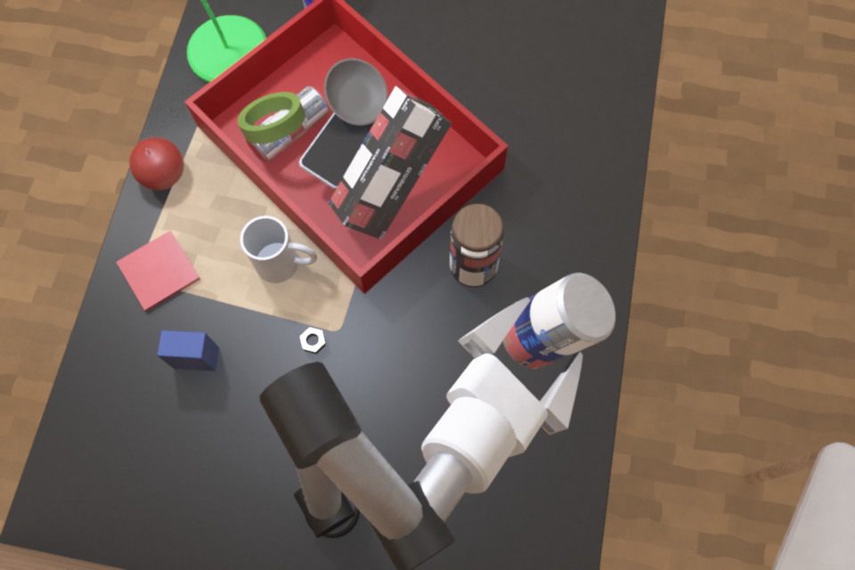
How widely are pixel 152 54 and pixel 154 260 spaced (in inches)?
55.78

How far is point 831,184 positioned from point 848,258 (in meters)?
0.219

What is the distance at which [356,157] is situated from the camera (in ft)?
3.940

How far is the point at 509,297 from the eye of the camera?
1.233 m

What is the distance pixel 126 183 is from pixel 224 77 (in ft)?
0.751

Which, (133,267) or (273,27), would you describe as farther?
(273,27)

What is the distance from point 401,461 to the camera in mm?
1154

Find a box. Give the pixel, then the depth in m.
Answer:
(388, 164), 1.152 m

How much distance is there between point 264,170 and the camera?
130.5 cm

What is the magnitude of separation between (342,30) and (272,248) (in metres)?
0.406

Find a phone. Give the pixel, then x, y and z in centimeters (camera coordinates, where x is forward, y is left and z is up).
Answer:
(334, 150), at (125.5, 14.2, 20.5)

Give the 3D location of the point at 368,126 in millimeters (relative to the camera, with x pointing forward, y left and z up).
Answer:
(1285, 92, 246)

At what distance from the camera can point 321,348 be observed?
1.206 metres

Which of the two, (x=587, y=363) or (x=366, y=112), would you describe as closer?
(x=587, y=363)

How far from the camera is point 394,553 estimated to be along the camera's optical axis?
0.694 m

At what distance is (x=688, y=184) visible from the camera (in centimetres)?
228.1

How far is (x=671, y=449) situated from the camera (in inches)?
80.32

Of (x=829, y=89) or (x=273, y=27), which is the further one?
(x=829, y=89)

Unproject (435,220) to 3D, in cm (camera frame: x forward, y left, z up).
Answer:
(123.4, -1.3, 9.7)
